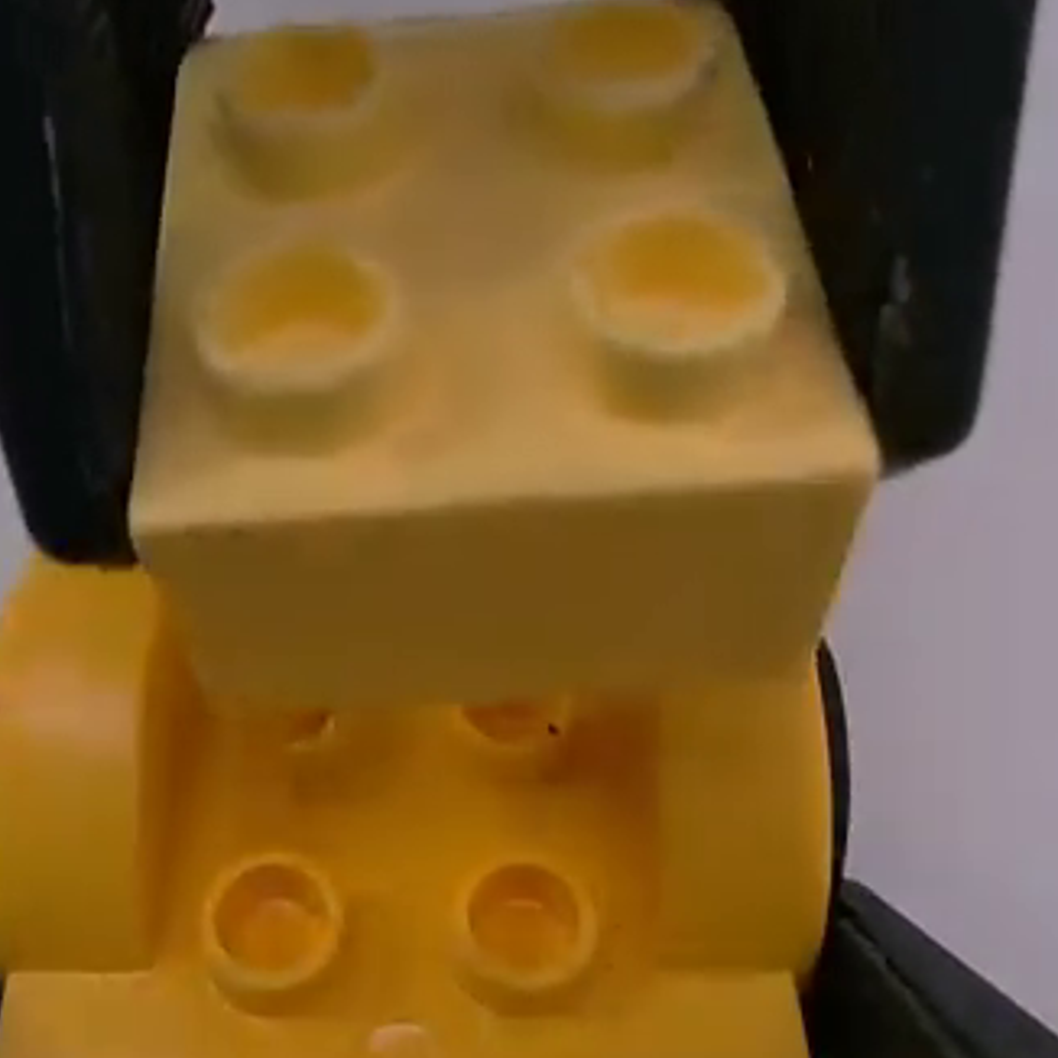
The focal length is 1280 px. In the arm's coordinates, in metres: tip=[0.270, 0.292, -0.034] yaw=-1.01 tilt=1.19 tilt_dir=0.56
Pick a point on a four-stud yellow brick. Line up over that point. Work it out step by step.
Four-stud yellow brick: at (478, 433)
Spot straight below the gripper: (406, 961)
Error right in the image ≈ 0.004 m
Error up in the image ≈ 0.002 m
Image right, in the arm's axes = (cos(yaw), sin(yaw)) = (cos(-1.01), sin(-1.01)) = (0.532, -0.847)
Image up, in the arm's axes = (-sin(yaw), cos(yaw)) = (0.847, 0.532)
Move = error right × image right + error up × image up = 0.004 × (0.532, -0.847) + 0.002 × (0.847, 0.532) = (0.004, -0.002) m
New position = tip + move = (0.270, 0.292) + (0.004, -0.002) = (0.274, 0.290) m
Distance to move = √(0.004² + (-0.002)²) = 0.004 m
Lined up before the move (within 0.02 m)? 0.004 < 0.02, so yes
